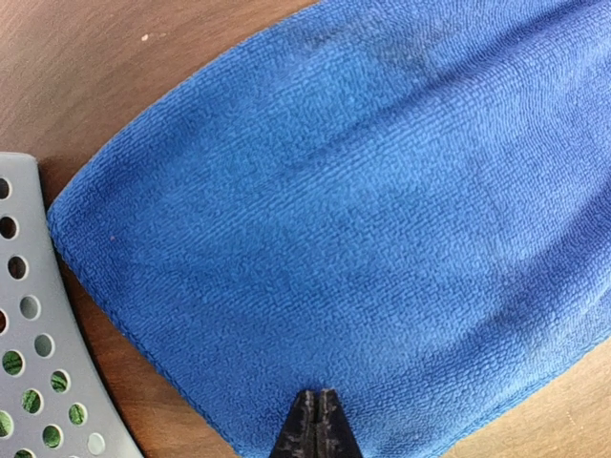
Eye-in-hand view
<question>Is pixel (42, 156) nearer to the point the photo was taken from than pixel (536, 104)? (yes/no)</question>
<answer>no</answer>
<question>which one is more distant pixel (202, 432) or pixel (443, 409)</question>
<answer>pixel (202, 432)</answer>
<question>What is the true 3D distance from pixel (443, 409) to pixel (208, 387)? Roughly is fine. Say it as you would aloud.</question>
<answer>eight centimetres</answer>
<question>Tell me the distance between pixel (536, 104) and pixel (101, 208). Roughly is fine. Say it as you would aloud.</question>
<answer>fourteen centimetres</answer>
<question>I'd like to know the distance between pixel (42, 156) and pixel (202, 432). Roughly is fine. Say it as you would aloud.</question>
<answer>thirteen centimetres</answer>
